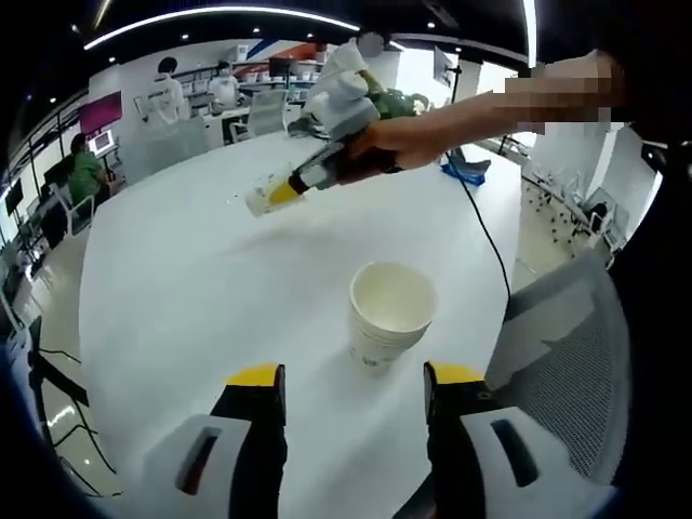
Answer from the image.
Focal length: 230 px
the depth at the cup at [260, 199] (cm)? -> 31.1 cm.
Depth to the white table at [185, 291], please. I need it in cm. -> 28.9 cm.
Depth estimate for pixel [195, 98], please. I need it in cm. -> 293.6 cm.
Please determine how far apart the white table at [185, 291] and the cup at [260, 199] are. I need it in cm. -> 18.8 cm.
